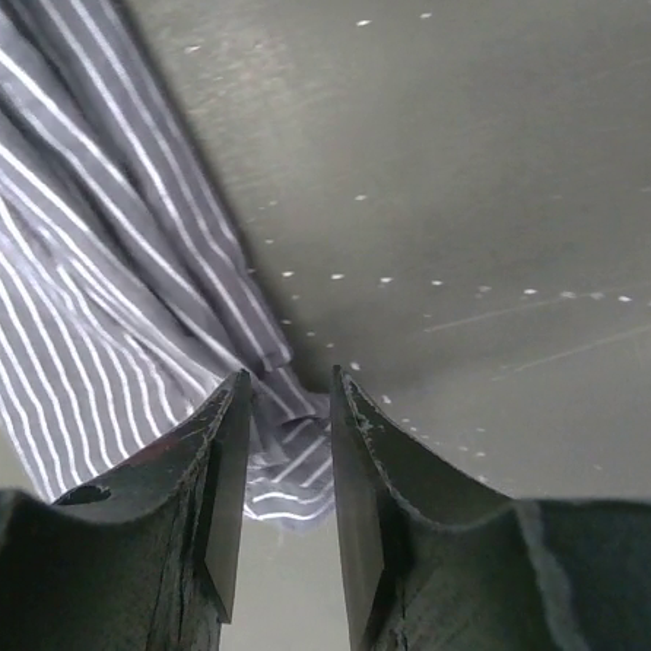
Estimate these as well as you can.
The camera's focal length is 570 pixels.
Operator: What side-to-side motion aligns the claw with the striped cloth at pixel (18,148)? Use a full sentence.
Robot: To be in line with the striped cloth, the fingertips should slide 6.9 cm left.
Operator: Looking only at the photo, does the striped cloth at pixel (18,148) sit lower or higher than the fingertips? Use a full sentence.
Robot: The striped cloth at pixel (18,148) is higher in the photo.
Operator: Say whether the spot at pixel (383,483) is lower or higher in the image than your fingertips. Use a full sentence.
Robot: The spot at pixel (383,483) is lower in the image.
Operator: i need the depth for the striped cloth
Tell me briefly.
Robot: The striped cloth is at a depth of 14.4 cm.
